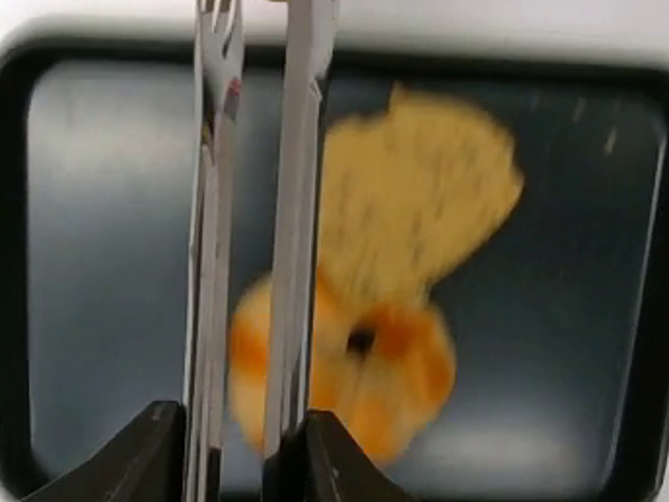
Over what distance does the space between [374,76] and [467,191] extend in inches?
2.71

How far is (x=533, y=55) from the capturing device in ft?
1.241

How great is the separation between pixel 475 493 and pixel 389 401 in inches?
3.46

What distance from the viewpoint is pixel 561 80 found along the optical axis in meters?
0.374

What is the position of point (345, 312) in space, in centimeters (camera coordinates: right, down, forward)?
(0.4, 2.8, 34.3)

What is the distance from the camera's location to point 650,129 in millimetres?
388

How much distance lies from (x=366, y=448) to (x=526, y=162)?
157 millimetres

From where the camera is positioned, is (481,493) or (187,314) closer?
(187,314)

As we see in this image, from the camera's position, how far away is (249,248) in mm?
372

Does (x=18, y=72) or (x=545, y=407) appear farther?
(x=545, y=407)

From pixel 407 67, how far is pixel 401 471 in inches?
7.94

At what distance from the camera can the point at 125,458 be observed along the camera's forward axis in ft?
0.357

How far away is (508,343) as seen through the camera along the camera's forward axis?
1.292ft

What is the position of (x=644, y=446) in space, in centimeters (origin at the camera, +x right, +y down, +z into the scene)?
(15.9, 10.1, 39.7)

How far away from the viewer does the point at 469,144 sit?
0.361 metres

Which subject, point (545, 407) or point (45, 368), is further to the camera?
point (545, 407)

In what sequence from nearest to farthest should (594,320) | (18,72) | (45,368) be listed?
(18,72) → (45,368) → (594,320)

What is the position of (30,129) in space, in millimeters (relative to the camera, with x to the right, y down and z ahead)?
(-142, -57, 354)

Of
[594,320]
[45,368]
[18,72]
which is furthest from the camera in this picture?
[594,320]

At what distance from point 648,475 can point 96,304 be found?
29.3cm

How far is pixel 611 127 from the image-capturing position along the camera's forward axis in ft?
1.267

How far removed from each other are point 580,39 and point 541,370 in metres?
0.161

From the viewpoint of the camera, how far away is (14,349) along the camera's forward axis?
360mm
